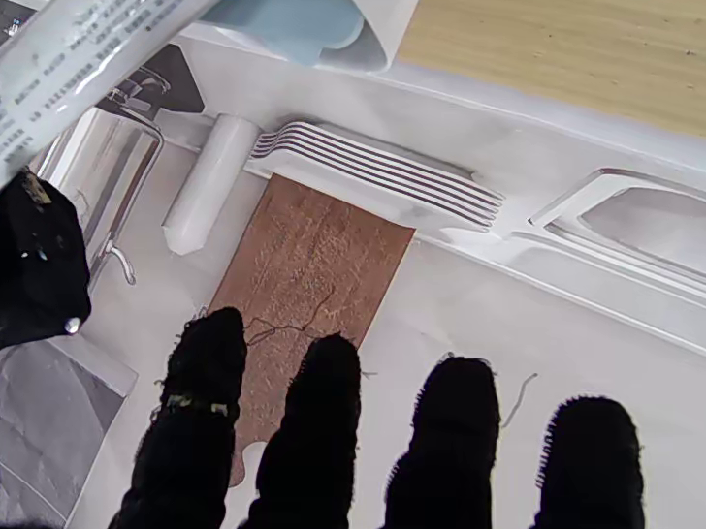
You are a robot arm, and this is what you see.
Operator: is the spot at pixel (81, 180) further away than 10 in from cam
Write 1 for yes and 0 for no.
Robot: 1
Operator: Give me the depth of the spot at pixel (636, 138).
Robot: about 18.7 in
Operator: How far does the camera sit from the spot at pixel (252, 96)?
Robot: about 23.5 in
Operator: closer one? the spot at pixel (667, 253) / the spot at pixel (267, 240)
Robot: the spot at pixel (667, 253)
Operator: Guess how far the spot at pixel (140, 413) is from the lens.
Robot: about 22.9 in
